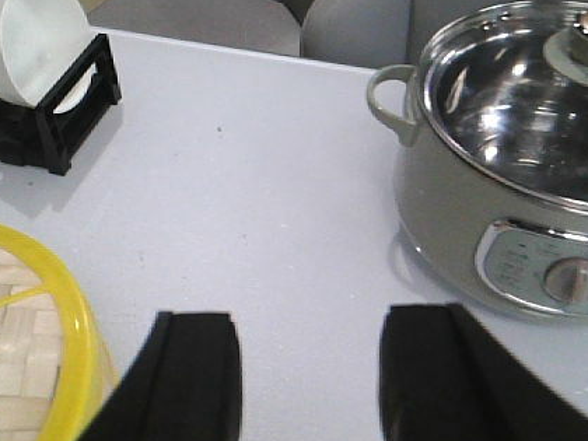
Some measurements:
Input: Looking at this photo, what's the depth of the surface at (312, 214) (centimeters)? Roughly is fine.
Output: It's roughly 61 cm from the lens.
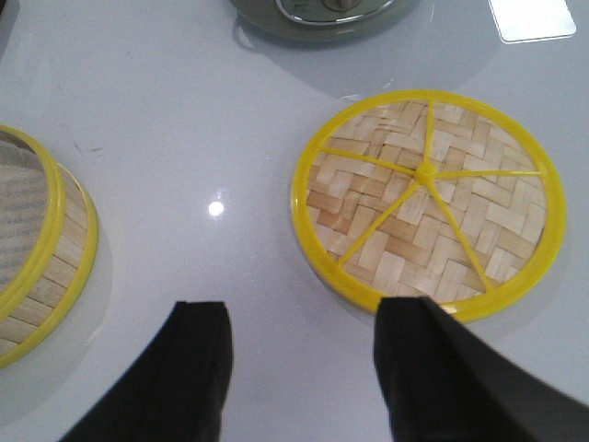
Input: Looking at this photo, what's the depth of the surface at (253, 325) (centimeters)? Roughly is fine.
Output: It's roughly 37 cm from the lens.
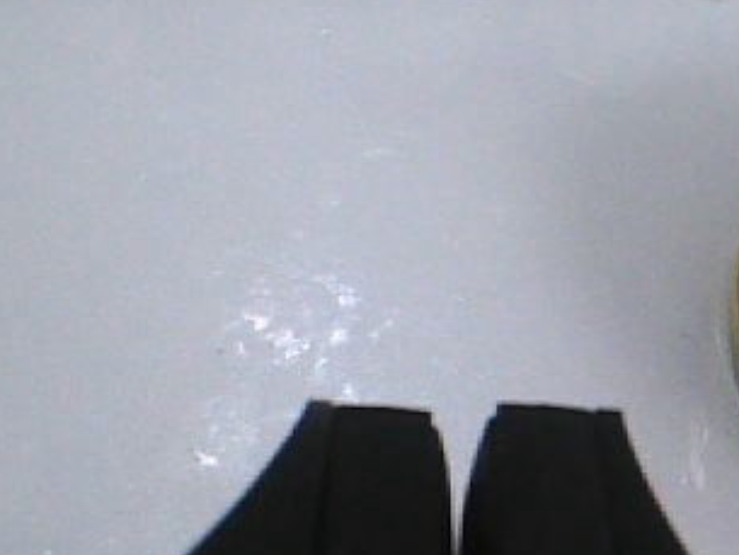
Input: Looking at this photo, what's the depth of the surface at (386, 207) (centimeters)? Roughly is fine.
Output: It's roughly 52 cm from the lens.
